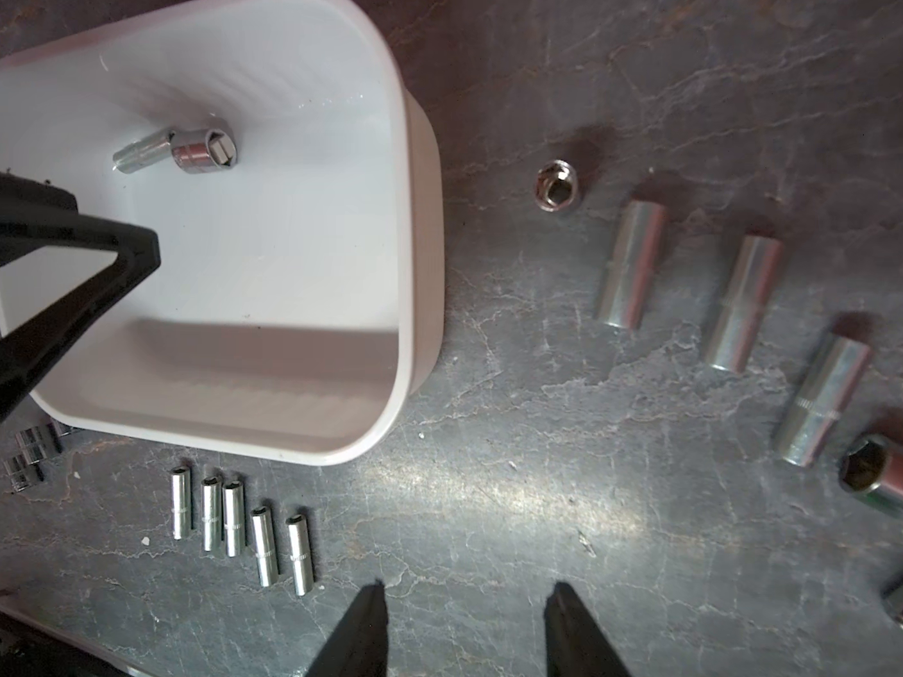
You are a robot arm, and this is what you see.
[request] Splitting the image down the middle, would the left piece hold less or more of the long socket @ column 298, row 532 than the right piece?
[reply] more
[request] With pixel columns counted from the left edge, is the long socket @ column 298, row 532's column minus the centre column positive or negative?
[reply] negative
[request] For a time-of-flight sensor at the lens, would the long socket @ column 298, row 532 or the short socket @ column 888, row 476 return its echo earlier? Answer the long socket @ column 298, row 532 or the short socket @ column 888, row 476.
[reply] the short socket
